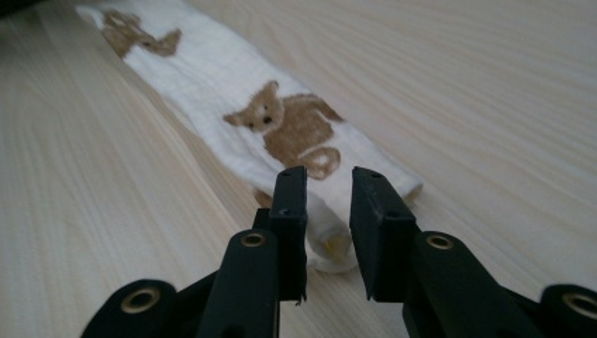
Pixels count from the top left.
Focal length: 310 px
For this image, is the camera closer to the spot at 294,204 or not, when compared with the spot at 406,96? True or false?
true
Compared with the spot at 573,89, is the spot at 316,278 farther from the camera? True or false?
false
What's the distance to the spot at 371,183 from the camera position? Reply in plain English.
It's roughly 9.0 cm from the lens.
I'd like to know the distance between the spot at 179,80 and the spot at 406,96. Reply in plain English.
About 15.3 cm.
